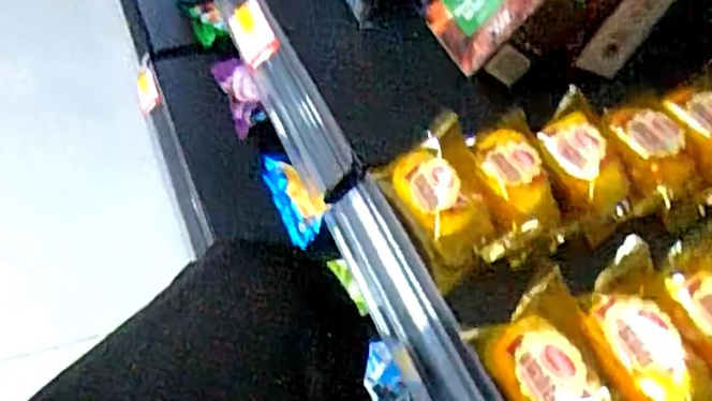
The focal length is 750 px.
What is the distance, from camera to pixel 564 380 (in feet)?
1.25

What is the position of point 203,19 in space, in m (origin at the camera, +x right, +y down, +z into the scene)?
(-0.236, -0.279, 1.154)

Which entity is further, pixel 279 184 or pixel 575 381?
pixel 279 184

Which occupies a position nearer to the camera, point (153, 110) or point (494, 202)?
point (494, 202)

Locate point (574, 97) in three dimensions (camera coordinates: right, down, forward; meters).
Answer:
(0.161, -0.076, 0.551)

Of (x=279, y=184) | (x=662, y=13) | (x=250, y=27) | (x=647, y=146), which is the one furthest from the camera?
(x=279, y=184)

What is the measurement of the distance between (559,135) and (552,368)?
0.19 m

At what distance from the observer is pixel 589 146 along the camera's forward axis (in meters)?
0.50

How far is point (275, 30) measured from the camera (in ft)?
2.22

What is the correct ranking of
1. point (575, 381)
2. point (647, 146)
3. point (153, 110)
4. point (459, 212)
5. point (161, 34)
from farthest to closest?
point (161, 34) > point (153, 110) > point (647, 146) > point (459, 212) > point (575, 381)

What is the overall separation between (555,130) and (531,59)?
4.07 inches

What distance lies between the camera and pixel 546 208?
47.6 cm

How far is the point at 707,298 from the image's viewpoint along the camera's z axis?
1.388 feet

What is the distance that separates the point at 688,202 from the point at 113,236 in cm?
183.1

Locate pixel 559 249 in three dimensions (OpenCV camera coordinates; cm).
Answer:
(13.0, 3.1, 47.9)

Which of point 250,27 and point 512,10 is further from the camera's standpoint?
point 250,27

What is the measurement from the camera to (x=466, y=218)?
0.46 metres

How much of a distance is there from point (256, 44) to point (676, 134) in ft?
1.21

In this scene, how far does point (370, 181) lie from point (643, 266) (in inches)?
7.59

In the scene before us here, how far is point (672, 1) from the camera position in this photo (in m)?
0.57

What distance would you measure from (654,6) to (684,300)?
253 millimetres

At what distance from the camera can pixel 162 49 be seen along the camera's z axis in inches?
48.47

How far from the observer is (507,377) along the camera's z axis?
0.41 m
